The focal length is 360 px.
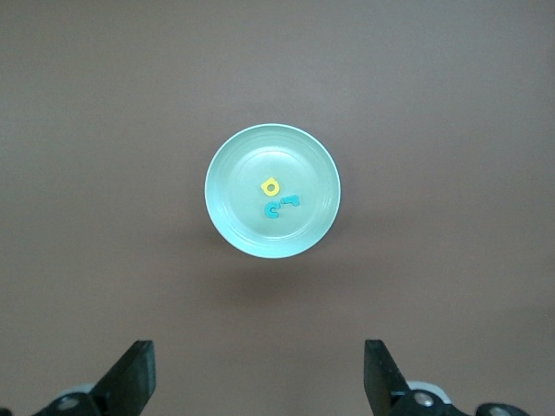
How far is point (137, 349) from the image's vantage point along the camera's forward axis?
13.8cm

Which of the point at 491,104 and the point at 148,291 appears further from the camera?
the point at 148,291

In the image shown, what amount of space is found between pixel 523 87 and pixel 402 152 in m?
0.196

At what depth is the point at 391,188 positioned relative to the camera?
21.16 inches

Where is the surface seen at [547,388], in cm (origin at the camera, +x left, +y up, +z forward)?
(-45.0, -30.3, 57.9)

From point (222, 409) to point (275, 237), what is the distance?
31.8 cm

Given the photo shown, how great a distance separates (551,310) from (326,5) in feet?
1.928

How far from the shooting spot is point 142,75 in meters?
0.524

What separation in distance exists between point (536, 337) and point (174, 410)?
2.025ft

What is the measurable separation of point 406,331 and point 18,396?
2.188ft

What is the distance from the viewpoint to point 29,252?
0.570 m

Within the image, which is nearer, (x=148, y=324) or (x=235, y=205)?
(x=235, y=205)

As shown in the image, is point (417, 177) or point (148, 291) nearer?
point (417, 177)

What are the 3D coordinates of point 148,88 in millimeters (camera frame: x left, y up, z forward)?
(190, 176, 527)

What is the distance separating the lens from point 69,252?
1.865 ft

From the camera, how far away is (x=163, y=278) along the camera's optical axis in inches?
22.46

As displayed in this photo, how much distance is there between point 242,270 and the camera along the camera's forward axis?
0.564 metres

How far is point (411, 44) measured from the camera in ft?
1.662

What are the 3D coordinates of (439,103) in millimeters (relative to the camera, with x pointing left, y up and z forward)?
(-238, 153, 517)

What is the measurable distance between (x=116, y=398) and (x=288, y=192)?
0.435 metres

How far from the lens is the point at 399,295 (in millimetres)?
562
